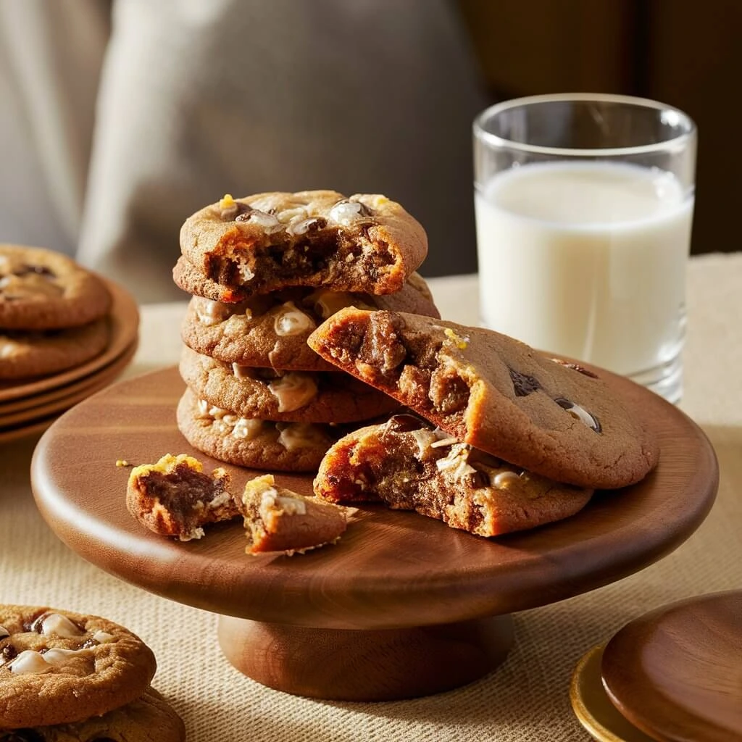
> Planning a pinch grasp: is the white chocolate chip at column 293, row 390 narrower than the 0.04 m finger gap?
yes
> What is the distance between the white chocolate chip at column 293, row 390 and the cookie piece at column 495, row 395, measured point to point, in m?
around 0.087 m
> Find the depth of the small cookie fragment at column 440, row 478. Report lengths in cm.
around 55.8 cm
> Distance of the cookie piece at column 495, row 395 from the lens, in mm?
around 537 mm
